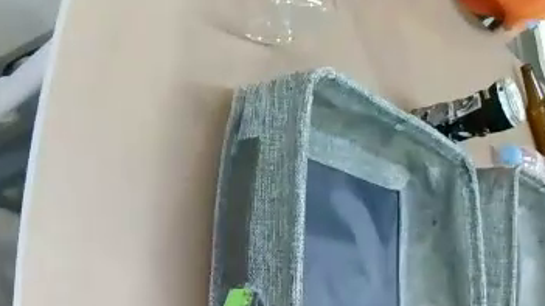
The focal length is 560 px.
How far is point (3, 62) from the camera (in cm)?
104.5
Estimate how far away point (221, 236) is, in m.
0.396
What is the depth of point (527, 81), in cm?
102.1
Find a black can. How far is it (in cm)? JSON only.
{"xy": [491, 111], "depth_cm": 58.1}
